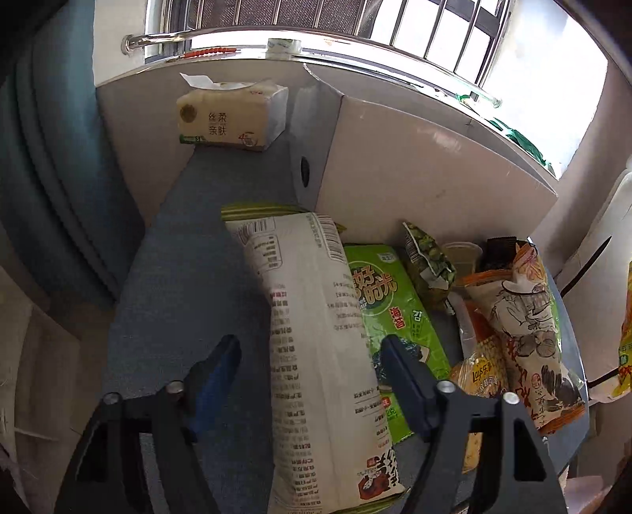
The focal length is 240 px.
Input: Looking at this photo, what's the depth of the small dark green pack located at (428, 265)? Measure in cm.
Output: I'd say 16.4 centimetres.
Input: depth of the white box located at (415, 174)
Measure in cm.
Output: The depth is 15.6 centimetres.
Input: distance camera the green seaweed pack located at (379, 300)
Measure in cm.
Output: The camera is 16.0 centimetres from the green seaweed pack located at (379, 300).
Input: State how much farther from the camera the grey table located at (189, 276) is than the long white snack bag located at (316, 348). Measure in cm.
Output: Just about 7.0 centimetres.
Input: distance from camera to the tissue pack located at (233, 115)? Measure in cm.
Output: Estimated at 23.6 centimetres.
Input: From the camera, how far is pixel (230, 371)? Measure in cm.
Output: 9.7 centimetres or so.
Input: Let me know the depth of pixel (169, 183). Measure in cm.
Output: Maybe 43.2 centimetres.
